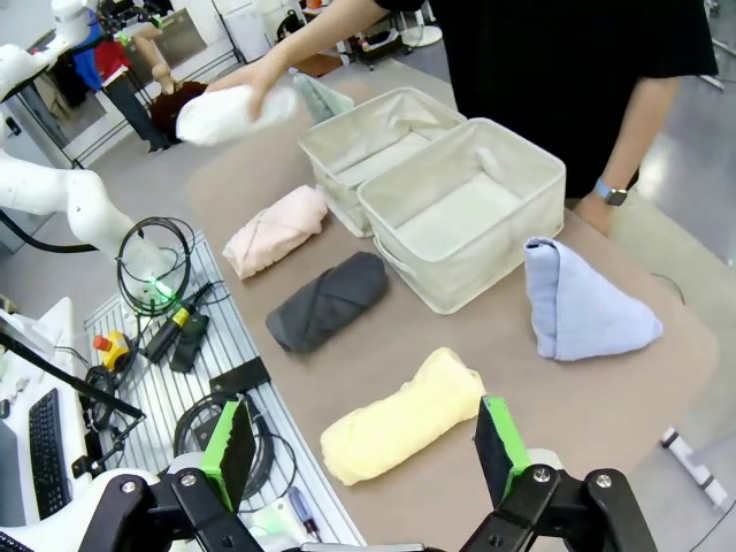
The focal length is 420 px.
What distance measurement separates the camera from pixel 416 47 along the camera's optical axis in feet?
9.82

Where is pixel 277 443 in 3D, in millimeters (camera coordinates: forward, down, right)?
(751, 305, -174)

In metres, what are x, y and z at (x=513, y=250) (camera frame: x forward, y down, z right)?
(0.619, -0.054, 0.225)

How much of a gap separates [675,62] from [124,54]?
11.370 feet

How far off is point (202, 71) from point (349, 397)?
418.9 cm

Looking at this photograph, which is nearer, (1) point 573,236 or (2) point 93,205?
(1) point 573,236

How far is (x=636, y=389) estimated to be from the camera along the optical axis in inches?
19.58

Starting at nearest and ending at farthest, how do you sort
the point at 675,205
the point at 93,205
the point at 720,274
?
the point at 93,205, the point at 720,274, the point at 675,205

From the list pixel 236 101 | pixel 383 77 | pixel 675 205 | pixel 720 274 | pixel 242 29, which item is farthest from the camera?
pixel 242 29

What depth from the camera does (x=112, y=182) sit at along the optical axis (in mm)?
3204

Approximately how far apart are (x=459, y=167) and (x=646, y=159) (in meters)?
1.79

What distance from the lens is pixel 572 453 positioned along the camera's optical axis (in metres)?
0.48

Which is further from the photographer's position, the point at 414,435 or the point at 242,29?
the point at 242,29

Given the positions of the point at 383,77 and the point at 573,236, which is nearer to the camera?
the point at 573,236

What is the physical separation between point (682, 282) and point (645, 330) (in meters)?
1.34

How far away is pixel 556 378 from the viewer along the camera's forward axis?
1.787 feet

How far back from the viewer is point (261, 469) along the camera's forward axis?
719mm

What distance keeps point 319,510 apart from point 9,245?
462.3cm

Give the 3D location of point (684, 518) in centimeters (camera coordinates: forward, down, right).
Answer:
(98.6, 82.0, 111.3)

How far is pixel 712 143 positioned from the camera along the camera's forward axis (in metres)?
1.80

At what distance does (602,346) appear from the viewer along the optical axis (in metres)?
0.51

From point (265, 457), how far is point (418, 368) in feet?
1.18

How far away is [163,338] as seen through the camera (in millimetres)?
937
